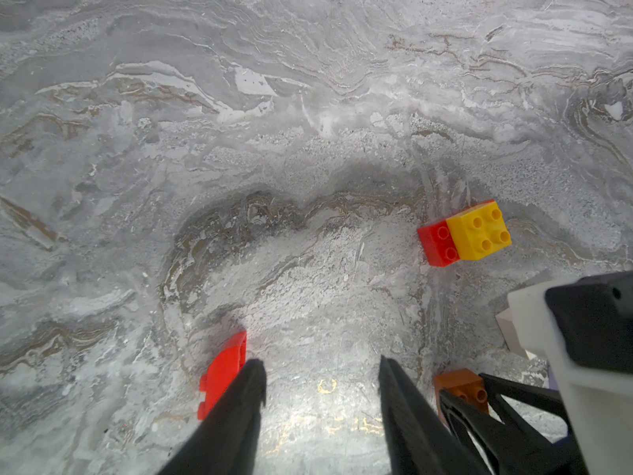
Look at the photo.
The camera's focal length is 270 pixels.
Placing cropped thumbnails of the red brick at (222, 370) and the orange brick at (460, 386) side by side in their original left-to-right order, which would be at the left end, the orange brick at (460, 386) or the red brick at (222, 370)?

The red brick.

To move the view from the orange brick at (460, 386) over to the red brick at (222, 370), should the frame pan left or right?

Left.

